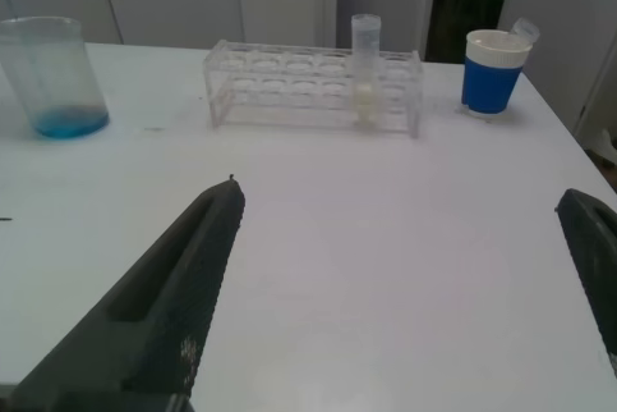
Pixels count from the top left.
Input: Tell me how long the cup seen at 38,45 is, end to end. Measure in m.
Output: around 0.120 m
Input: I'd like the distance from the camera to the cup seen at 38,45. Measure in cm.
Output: around 38.0 cm
